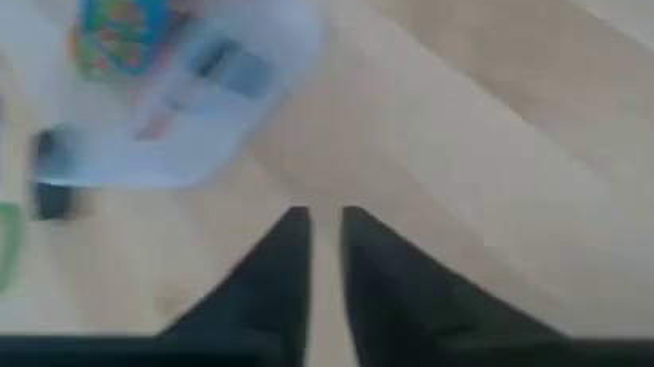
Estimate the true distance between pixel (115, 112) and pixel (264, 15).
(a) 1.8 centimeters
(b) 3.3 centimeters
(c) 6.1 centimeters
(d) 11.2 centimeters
d
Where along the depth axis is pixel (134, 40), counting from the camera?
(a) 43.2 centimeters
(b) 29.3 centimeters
b
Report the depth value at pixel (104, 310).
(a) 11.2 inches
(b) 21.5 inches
a
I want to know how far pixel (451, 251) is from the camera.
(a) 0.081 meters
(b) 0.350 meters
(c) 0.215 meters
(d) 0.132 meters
c
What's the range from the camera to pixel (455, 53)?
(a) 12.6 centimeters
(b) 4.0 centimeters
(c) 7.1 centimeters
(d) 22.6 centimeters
d
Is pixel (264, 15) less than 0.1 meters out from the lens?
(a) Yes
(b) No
b
